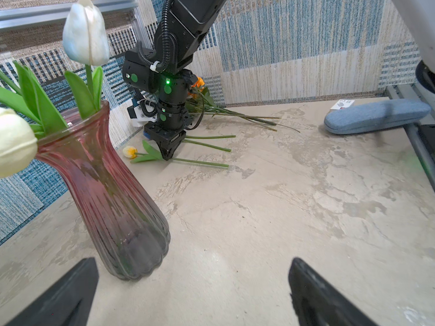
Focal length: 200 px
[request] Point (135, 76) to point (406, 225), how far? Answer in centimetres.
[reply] The distance is about 45 centimetres.
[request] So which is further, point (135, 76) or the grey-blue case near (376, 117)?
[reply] It's the grey-blue case near (376, 117).
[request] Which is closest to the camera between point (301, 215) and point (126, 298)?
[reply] point (126, 298)
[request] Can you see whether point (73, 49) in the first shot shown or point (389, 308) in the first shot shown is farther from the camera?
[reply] Point (389, 308) in the first shot shown is farther.
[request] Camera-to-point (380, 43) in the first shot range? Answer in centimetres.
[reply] Roughly 52 centimetres from the viewpoint.
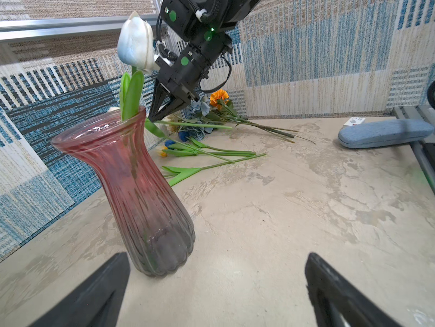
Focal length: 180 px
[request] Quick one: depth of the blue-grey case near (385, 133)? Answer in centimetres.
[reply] Depth: 38 centimetres.
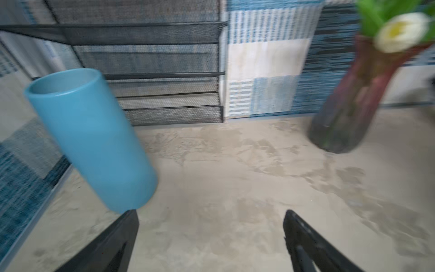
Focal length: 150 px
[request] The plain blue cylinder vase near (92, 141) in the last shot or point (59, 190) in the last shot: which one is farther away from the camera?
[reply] Point (59, 190) in the last shot is the farther one.
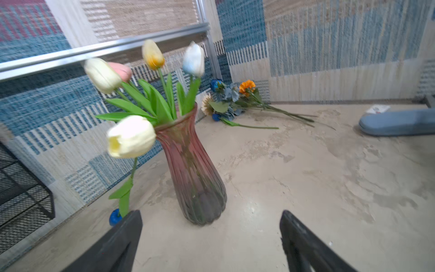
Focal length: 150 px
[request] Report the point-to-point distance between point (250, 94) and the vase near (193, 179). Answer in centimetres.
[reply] About 49 centimetres.
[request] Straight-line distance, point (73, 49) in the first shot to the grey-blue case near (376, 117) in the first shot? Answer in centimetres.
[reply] Around 49 centimetres.
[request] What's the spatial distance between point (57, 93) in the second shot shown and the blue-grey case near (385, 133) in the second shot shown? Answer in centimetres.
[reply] The distance is about 78 centimetres.
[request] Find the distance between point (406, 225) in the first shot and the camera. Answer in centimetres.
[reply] Roughly 27 centimetres.
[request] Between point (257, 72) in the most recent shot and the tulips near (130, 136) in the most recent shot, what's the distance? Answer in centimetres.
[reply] Around 72 centimetres.
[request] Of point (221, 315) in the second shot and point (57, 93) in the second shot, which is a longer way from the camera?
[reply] point (57, 93) in the second shot
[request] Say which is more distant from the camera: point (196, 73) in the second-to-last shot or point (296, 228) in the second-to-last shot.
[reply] Point (196, 73) in the second-to-last shot is further away.
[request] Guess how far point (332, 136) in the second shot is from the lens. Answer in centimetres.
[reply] I'd estimate 48 centimetres.
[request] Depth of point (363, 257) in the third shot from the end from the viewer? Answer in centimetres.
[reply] Estimated at 24 centimetres.
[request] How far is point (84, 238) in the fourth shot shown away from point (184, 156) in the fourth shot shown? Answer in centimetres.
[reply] About 35 centimetres apart.
